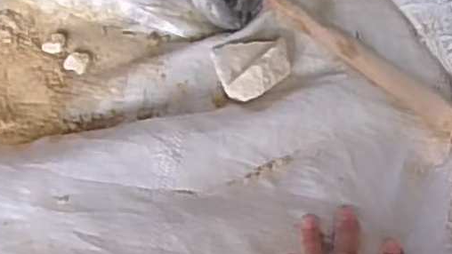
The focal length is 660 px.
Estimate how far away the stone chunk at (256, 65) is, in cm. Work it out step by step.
Endpoints: (217, 76), (290, 61)
Actual size ≈ 6.9 cm
Size in pixels = √((290 - 217)² + (76 - 61)²) = 75 px
Depth = focal length × actual size / size in pixels = 660 × 6.9 / 75 = 60.7 cm
